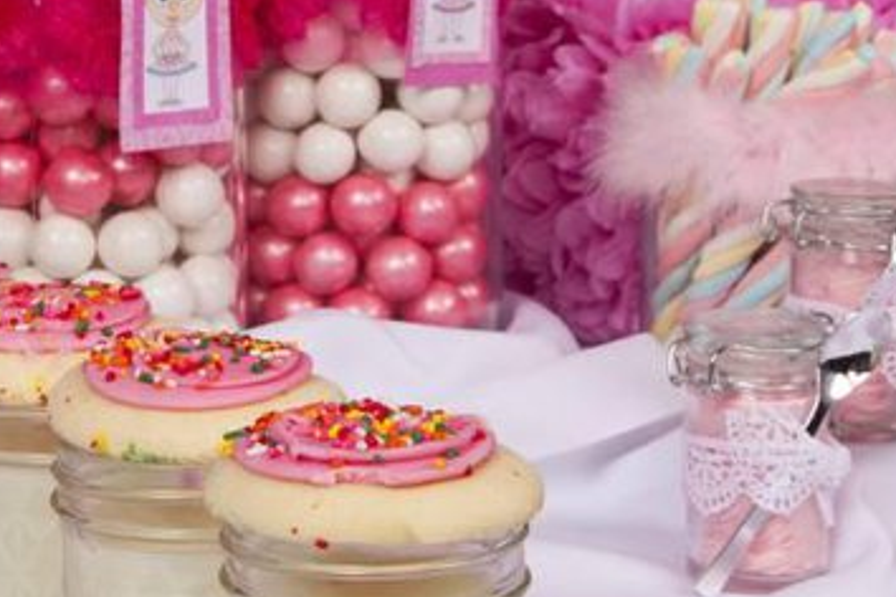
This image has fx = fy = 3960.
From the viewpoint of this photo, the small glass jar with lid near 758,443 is 1.23 m away.
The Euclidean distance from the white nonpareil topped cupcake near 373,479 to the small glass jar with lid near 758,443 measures 0.25 m.
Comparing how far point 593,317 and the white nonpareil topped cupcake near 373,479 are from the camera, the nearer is the white nonpareil topped cupcake near 373,479.
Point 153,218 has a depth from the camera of 1.42 m.
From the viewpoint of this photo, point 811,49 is 1.43 m away.
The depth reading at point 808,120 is 1.41 m.
